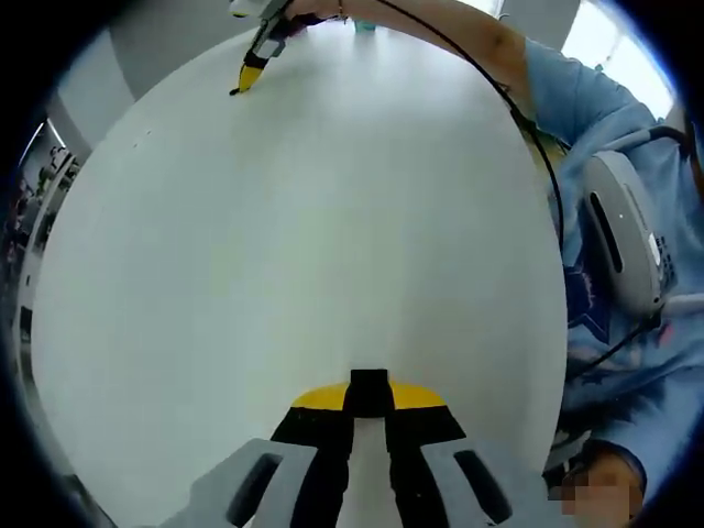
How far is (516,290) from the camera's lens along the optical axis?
14.6 cm

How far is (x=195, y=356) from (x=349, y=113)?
0.26m

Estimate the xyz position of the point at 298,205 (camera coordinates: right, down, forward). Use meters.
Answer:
(-0.048, -0.053, 0.161)

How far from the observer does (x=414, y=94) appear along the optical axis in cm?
22.8

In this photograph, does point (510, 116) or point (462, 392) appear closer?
point (462, 392)

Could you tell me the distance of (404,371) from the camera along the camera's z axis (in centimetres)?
12.8

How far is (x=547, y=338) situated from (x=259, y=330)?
20.8 centimetres

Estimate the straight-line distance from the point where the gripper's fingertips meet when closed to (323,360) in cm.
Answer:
2.1

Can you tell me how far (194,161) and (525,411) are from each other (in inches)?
15.03

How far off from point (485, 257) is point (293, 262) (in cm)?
13.5

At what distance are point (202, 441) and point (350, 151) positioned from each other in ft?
0.85

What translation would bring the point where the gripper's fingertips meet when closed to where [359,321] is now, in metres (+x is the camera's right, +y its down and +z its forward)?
(0.000, -0.024, 0.012)

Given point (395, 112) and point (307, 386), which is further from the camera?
point (395, 112)

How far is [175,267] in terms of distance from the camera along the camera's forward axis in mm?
142

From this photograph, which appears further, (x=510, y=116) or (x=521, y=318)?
(x=510, y=116)

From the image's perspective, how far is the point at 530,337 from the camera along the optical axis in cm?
13.5

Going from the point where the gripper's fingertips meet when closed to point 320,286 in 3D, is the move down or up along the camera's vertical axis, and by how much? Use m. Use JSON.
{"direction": "up", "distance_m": 0.045}

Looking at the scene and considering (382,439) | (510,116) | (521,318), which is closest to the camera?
(382,439)

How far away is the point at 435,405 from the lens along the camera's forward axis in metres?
0.09

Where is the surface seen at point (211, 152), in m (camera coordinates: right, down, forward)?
(-0.163, -0.134, 0.184)

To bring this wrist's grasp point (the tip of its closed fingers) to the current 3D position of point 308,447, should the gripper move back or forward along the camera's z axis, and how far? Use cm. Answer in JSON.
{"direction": "back", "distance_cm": 6.2}

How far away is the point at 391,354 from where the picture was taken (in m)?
0.13

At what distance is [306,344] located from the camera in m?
0.13

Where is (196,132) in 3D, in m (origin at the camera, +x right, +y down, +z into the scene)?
(-0.219, -0.189, 0.200)

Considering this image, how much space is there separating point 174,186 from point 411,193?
23.7 cm

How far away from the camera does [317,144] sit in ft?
0.60

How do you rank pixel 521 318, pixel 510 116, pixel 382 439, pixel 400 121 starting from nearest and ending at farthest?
1. pixel 382 439
2. pixel 521 318
3. pixel 400 121
4. pixel 510 116
